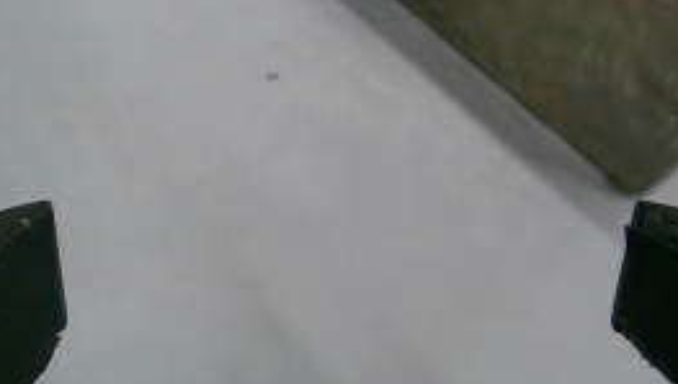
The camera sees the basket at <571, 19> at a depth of 20.2 centimetres.
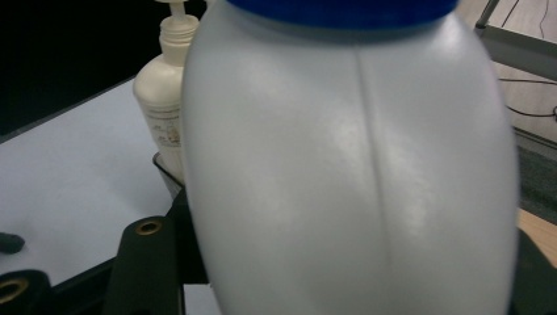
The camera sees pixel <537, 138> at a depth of 134.9 centimetres.
